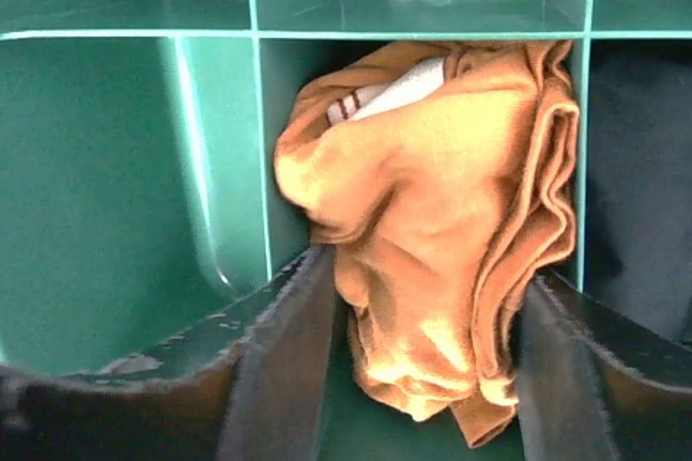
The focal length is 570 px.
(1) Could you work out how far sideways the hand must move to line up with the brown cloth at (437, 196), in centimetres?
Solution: 0.5 centimeters to the right
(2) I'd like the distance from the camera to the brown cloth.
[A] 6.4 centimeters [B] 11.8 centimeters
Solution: B
